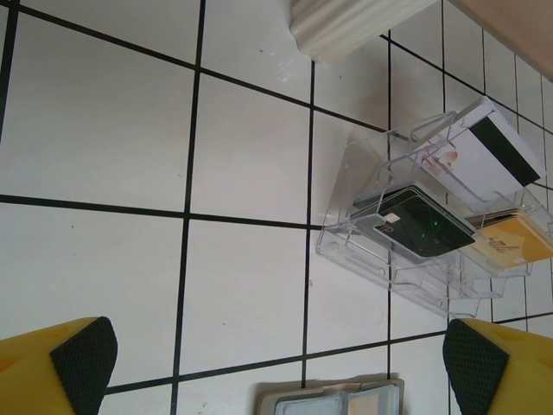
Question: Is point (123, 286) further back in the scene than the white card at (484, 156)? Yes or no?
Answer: no

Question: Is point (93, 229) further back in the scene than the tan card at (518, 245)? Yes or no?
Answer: no

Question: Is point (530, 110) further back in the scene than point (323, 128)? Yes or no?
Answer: yes

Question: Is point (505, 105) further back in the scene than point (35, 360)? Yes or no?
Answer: yes

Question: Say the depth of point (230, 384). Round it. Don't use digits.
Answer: nine inches

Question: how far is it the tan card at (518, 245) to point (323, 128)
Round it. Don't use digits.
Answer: eight inches

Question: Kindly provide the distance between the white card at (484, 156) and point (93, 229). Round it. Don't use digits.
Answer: ten inches

